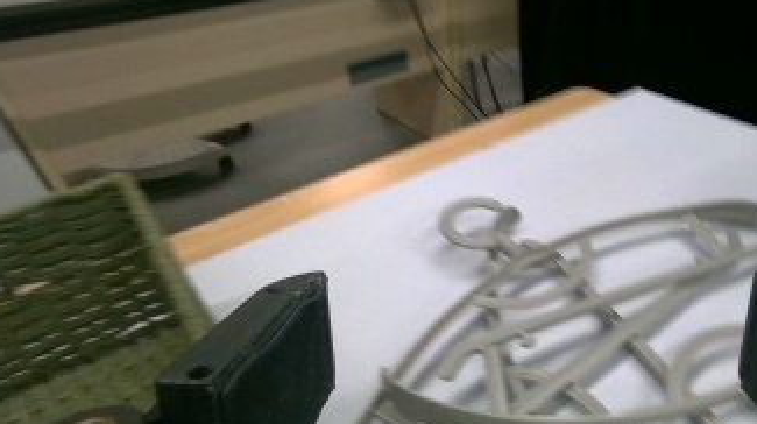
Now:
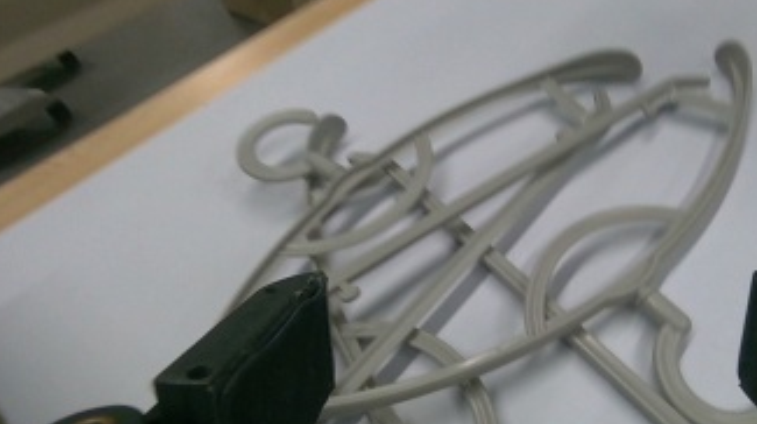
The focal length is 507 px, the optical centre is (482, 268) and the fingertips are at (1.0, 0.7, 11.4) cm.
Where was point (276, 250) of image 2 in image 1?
[465, 299]
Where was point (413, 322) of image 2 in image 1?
[570, 377]
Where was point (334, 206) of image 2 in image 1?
[512, 275]
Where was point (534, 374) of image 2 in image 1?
out of view
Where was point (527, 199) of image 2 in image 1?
[668, 303]
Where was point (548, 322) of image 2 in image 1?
[683, 399]
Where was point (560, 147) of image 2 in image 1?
[698, 269]
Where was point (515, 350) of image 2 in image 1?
[652, 415]
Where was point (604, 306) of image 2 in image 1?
[732, 399]
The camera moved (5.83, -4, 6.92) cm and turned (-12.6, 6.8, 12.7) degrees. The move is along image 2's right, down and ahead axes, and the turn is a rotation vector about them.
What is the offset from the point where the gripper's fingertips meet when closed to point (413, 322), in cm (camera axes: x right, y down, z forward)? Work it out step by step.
Same point in image 1: (570, 377)
Lens distortion: small
Corrected for the turn = (570, 377) rotated by (12.6, -6.8, -12.7) degrees = (517, 249)
Parallax in x = 517 - 413 = 104 px
Pixels from centre = 517 - 482 = 35 px
Depth = (focal length * move right - pixels from centre * move ahead) / parallax = (507 * 5.83 - 35 * 6.92) / 104 = (2955.81 - 242.2) / 104 = 2713.61 / 104 = 26.1 cm
Right of the camera = (x - centre x) * depth / focal length = (413 - 482) * 26.1 / 507 = -3.6 cm
Down from the camera = (y - centre y) * depth / focal length = (322 - 268) * 26.1 / 507 = 2.8 cm
Offset = (right, down, depth) - fingertips = (-3.6, 2.8, 26.1) - (1.0, 0.7, 11.4) = (-4.6, 2.1, 14.7) cm
Is that point where the fingertips would close? no
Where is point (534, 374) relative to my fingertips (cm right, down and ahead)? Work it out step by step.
Same point in image 1: out of view, so can't triangulate
Estimated depth: about 24.6 cm
Right of the camera = (x - centre x) * depth / focal length = (534 - 482) * 24.6 / 507 = 2.5 cm
Down from the camera = (y - centre y) * depth / focal length = (374 - 268) * 24.6 / 507 = 5.1 cm
Offset = (right, down, depth) - fingertips = (2.5, 5.1, 24.6) - (1.0, 0.7, 11.4) = (1.5, 4.4, 13.2) cm
Is that point where the fingertips would close? no
